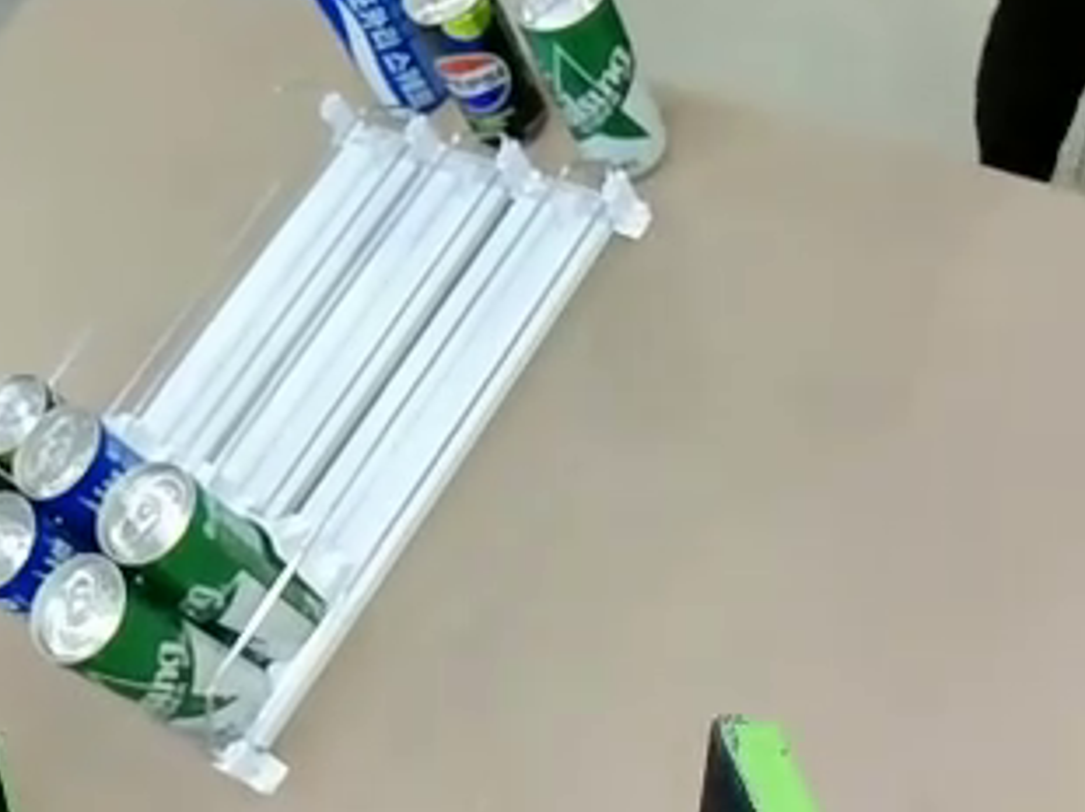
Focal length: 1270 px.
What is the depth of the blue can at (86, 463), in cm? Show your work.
Real size ≈ 4.9 cm
Endpoints: (43, 512), (111, 436)
Size in pixels = sqrt((111 - 43)^2 + (512 - 436)^2) = 102 px
Distance = focal length * real size / size in pixels = 1270 * 4.9 / 102 = 61.0 cm
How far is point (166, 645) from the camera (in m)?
0.562
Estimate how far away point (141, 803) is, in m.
0.642
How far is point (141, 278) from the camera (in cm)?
86.1
